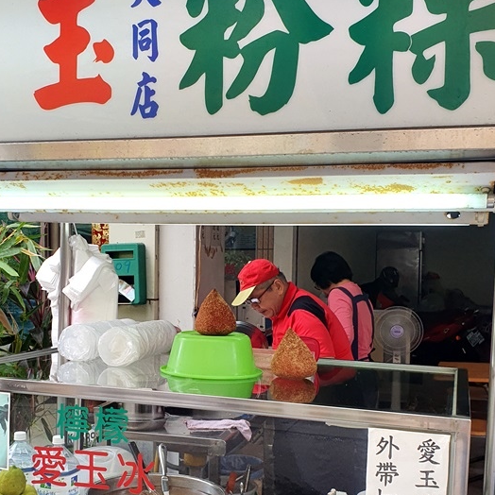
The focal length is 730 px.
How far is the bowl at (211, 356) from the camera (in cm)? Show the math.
Edges: (161, 370), (260, 371)
Real size ≈ 24.1 cm
Size in the image = √((260 − 161)² + (371 − 370)²) = 99 px
Distance from the camera = focal length × real size / size in the image = 730 × 24.1 / 99 = 177.7 cm
